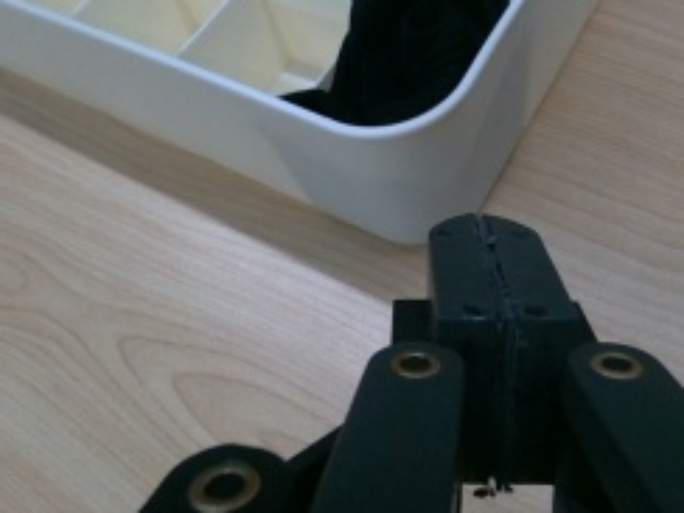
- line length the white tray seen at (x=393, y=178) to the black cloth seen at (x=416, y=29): 4.7 centimeters.
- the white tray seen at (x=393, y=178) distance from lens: 17.4 centimeters.
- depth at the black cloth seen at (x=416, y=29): 17.9 centimeters.
